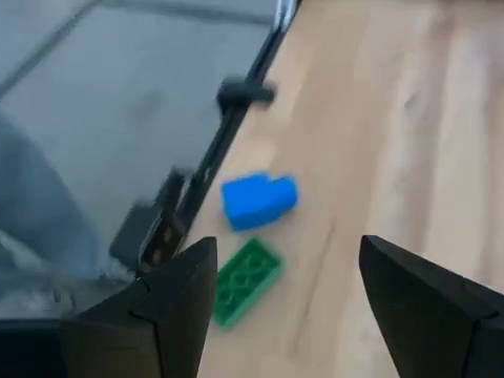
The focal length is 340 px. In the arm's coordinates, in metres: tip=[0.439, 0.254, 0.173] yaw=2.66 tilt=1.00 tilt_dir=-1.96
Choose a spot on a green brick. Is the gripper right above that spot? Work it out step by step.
Green brick: pixel (245, 278)
Where the gripper would land: (301, 349)
Gap right in the picture: about -0.035 m
Gap up in the picture: about 0.041 m
Picture right, in the arm's axes = (cos(yaw), sin(yaw)) = (cos(2.66), sin(2.66)) = (-0.886, 0.463)
Picture up, in the arm's axes = (-sin(yaw), cos(yaw)) = (-0.463, -0.886)
Move = gap right * picture right + gap up * picture up = -0.035 * (-0.886, 0.463) + 0.041 * (-0.463, -0.886) = (0.012, -0.053) m
New position = tip + move = (0.439, 0.254) + (0.012, -0.053) = (0.451, 0.201) m
Length of the move = sqrt(0.012^2 + (-0.053)^2) = 0.054 m
Lined up (within 0.02 m)? 0.054 >= 0.02, so no
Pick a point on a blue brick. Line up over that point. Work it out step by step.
Blue brick: pixel (258, 200)
Where the gripper would land: (301, 349)
Gap right in the picture: about -0.024 m
Gap up in the picture: about 0.099 m
Picture right, in the arm's axes = (cos(yaw), sin(yaw)) = (cos(2.66), sin(2.66)) = (-0.886, 0.463)
Picture up, in the arm's axes = (-sin(yaw), cos(yaw)) = (-0.463, -0.886)
Move = gap right * picture right + gap up * picture up = -0.024 * (-0.886, 0.463) + 0.099 * (-0.463, -0.886) = (-0.025, -0.099) m
New position = tip + move = (0.439, 0.254) + (-0.025, -0.099) = (0.414, 0.155) m
Length of the move = sqrt((-0.025)^2 + (-0.099)^2) = 0.102 m
Lined up before the move (within 0.02 m)? 0.102 >= 0.02, so no
